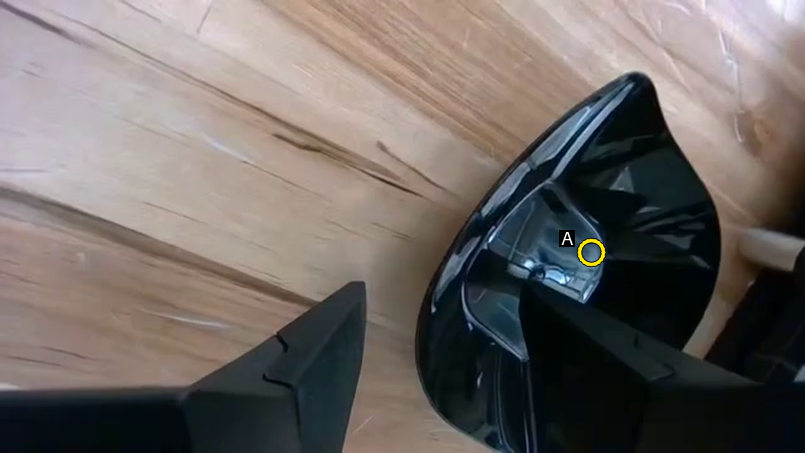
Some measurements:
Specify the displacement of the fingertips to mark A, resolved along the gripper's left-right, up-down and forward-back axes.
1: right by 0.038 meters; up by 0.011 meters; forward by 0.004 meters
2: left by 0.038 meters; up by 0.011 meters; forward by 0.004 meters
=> 1
